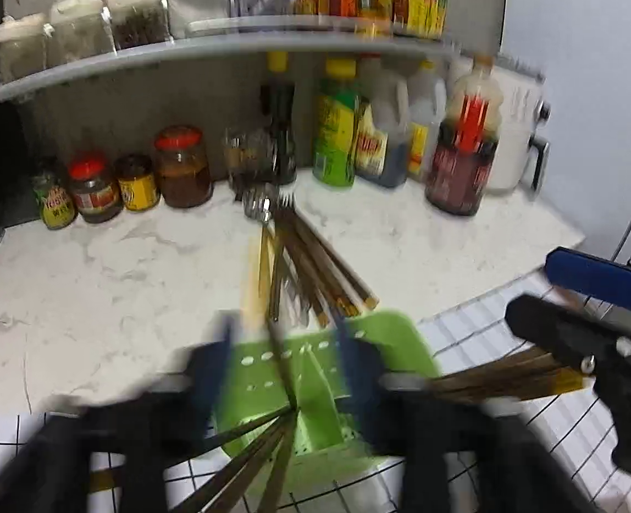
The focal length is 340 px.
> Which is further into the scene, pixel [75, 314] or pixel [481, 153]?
Pixel [481, 153].
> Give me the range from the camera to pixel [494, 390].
Roughly 0.139 m.
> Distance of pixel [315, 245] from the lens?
Roughly 0.501 m.
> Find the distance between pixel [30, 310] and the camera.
Roughly 0.352 m.
